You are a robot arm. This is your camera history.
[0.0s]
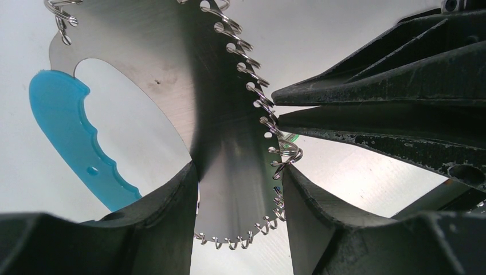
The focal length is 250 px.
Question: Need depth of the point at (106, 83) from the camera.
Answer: 0.325 m

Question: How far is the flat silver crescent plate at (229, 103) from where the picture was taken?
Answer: 0.122 m

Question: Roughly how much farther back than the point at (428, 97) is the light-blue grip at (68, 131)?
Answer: 0.050 m

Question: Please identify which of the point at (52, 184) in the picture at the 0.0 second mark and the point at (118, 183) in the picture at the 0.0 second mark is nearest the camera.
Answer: The point at (118, 183) in the picture at the 0.0 second mark

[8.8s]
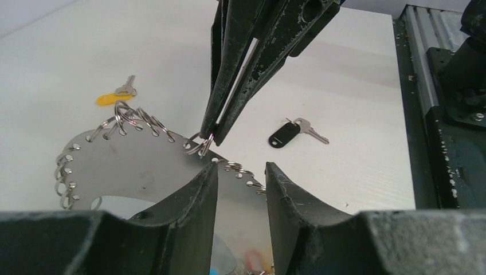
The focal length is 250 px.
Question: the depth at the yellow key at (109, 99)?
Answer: 0.343 m

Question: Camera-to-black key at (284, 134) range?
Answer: 0.309 m

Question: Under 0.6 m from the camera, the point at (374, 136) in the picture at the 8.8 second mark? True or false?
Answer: True

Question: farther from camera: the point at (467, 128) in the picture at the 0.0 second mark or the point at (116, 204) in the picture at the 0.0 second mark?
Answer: The point at (116, 204) in the picture at the 0.0 second mark

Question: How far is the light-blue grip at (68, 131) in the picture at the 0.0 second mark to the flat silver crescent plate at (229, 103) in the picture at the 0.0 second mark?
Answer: 0.091 m

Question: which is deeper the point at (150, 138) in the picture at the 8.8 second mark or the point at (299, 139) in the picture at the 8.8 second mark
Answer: The point at (299, 139) in the picture at the 8.8 second mark

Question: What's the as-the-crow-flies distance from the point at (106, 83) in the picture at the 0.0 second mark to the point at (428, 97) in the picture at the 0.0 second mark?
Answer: 0.350 m

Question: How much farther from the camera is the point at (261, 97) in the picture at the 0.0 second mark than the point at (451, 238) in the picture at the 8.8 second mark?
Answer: 0.088 m

